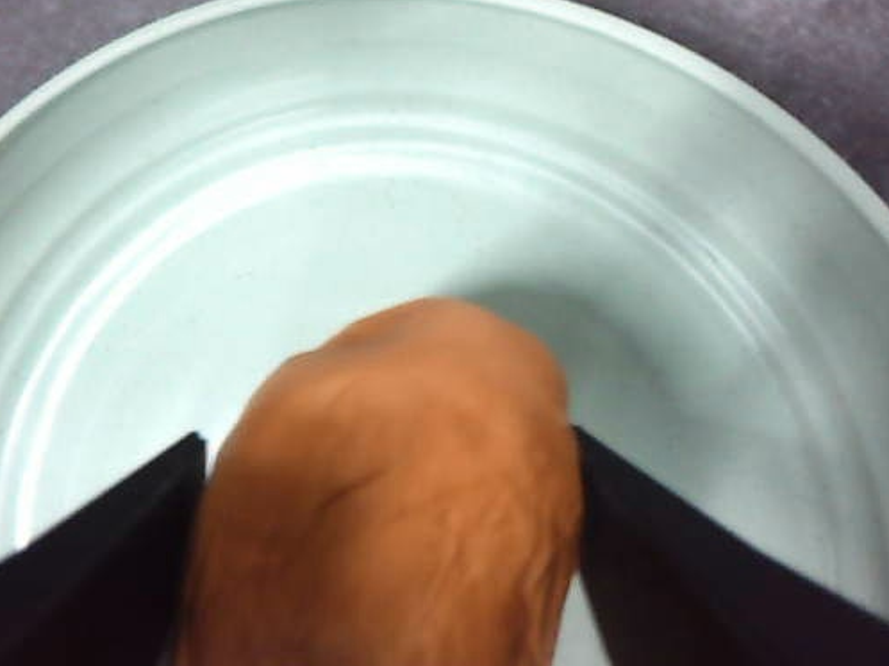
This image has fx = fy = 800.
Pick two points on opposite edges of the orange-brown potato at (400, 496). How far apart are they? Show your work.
Physical size ≈ 4.6 cm
Edge pixels: (204, 496), (581, 496)
Apparent size = 581 - 204 = 377 px
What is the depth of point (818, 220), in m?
0.121
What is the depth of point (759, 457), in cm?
13.5
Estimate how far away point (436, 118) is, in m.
0.146
